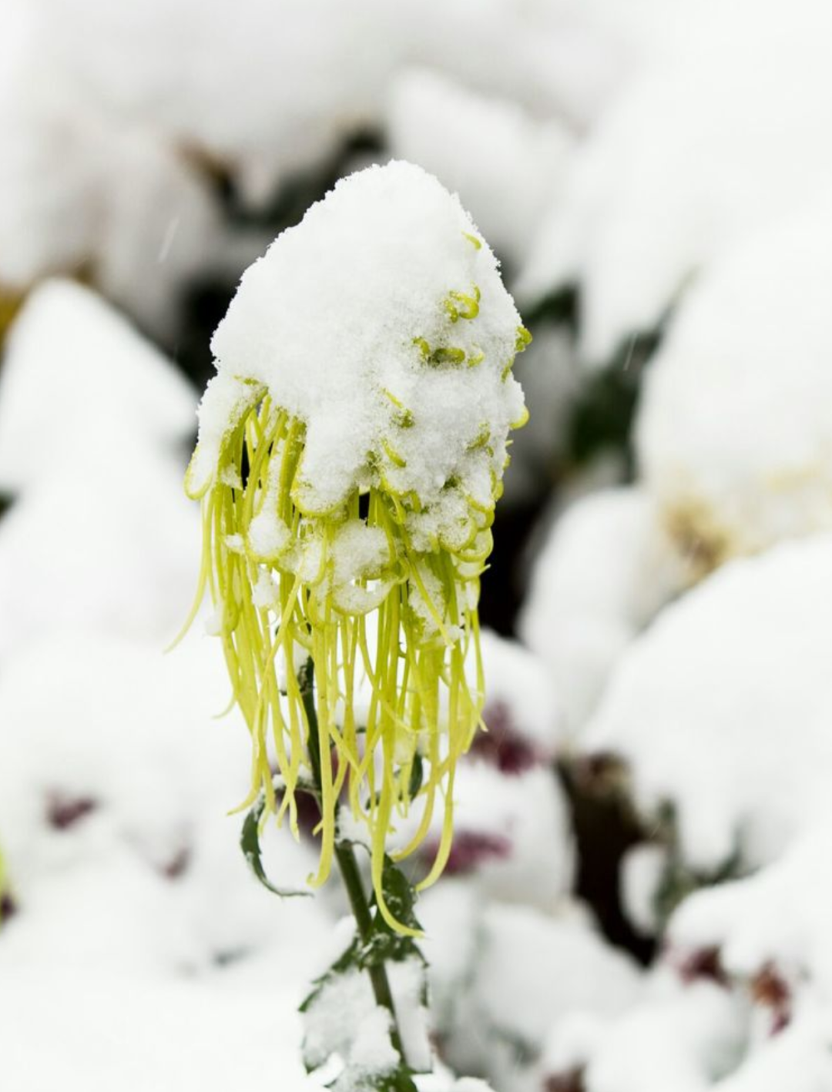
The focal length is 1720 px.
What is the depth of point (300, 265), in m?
0.385
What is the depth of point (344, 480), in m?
0.370
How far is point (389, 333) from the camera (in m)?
0.375
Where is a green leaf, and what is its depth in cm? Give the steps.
Position in the image: (256, 853)
Opposite edges: (246, 815), (282, 898)
Span in the image = sqrt((282 - 246)^2 + (898 - 815)^2) = 90 px
True span ≈ 2.2 cm
Depth = focal length * true span / span in the image = 1720 * 2.2 / 90 = 42.0 cm
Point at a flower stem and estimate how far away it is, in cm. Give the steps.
Position in the image: (350, 872)
Opposite edges: (301, 669), (403, 1060)
Span in the image = sqrt((403 - 301)^2 + (1060 - 669)^2) = 404 px
True span ≈ 10.4 cm
Depth = focal length * true span / span in the image = 1720 * 10.4 / 404 = 44.3 cm
